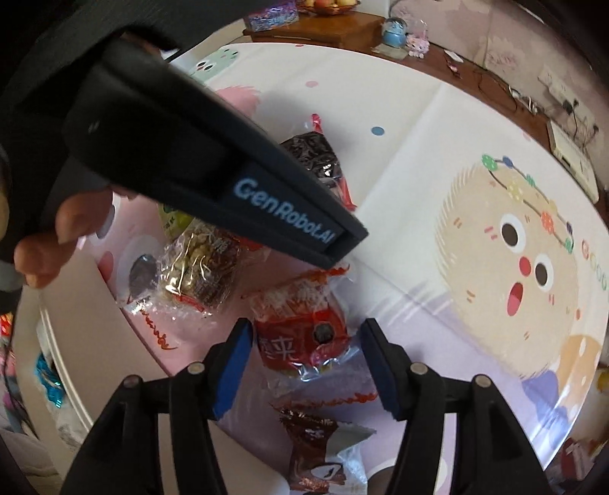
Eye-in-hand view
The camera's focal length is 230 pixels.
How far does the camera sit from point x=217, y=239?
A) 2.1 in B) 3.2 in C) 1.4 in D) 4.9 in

D

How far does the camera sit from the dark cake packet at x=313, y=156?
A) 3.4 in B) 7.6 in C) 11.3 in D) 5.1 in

D

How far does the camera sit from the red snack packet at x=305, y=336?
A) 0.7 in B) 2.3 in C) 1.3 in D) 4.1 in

D

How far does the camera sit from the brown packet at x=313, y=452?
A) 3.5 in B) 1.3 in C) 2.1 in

A

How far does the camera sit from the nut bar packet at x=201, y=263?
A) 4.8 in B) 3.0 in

A

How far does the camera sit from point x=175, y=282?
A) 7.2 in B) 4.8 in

B

